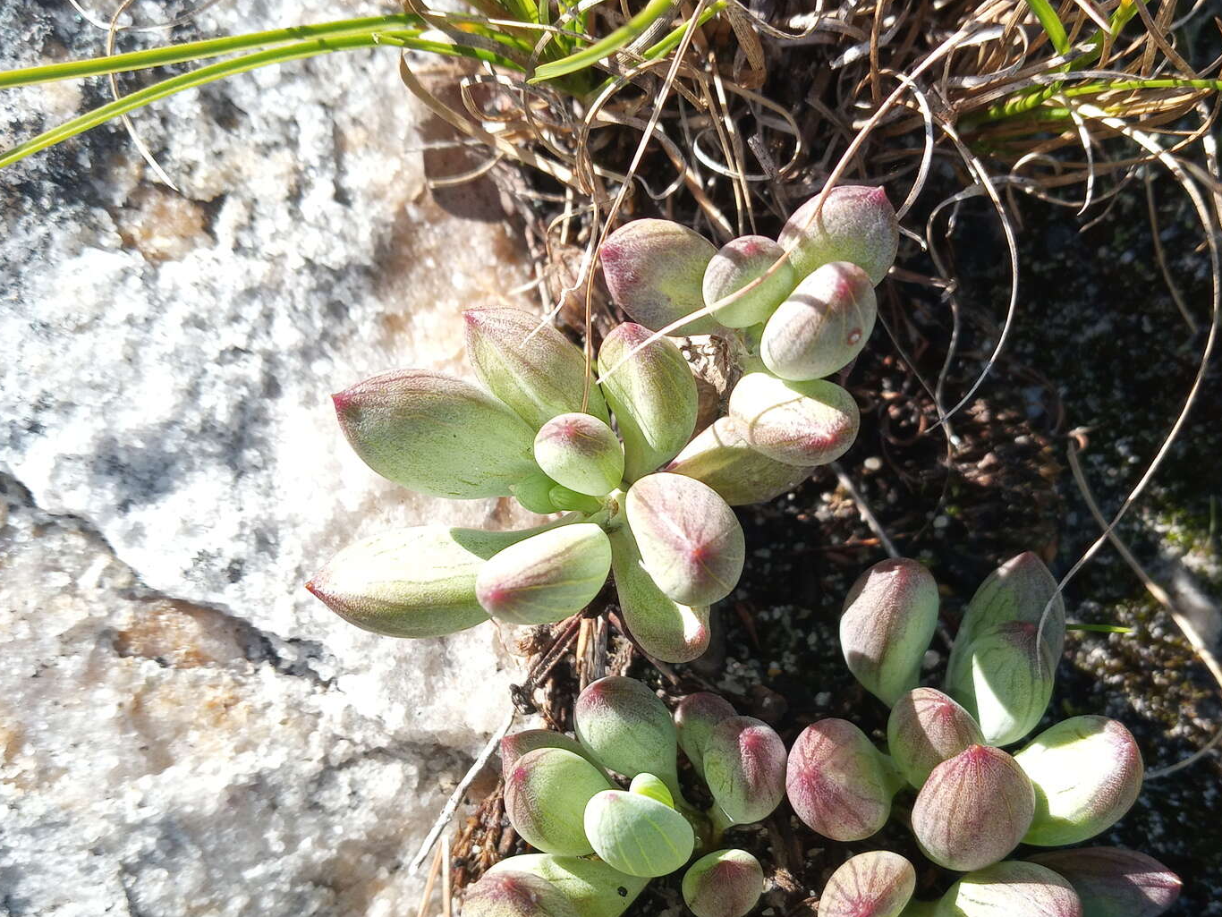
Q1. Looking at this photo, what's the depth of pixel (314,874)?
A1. about 17.7 cm

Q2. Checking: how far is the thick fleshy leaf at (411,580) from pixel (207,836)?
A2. about 4.8 cm

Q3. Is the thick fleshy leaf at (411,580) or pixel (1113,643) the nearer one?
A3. the thick fleshy leaf at (411,580)

